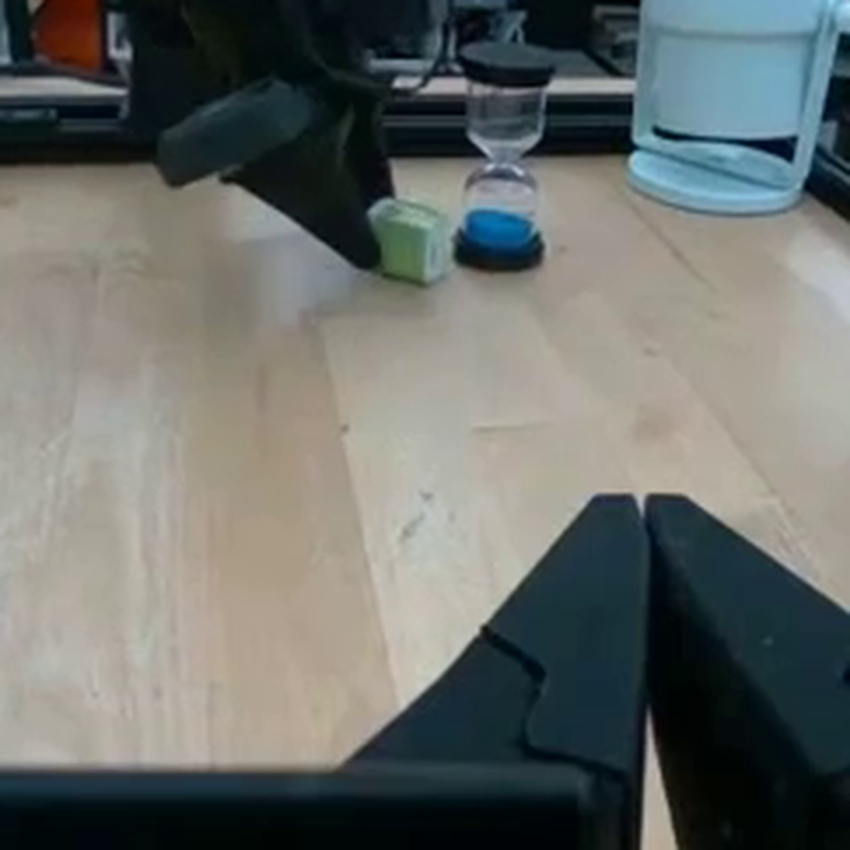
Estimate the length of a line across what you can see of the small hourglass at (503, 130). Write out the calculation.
Actual span ≈ 10.5 cm
Edge pixels: (501, 271), (505, 43)
Span in pixels = sqrt((505 - 501)^2 + (271 - 43)^2) = 228 px
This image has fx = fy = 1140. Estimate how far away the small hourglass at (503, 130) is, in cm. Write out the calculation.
Distance = focal length * actual span / span in pixels = 1140 * 10.5 / 228 = 52.5 cm
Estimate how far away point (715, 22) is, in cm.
59.4
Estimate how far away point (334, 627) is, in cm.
31.7
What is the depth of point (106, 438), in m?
0.393
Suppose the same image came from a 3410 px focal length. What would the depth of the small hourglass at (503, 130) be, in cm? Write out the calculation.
Distance = focal length * actual span / span in pixels = 3410 * 10.5 / 228 = 157.0 cm
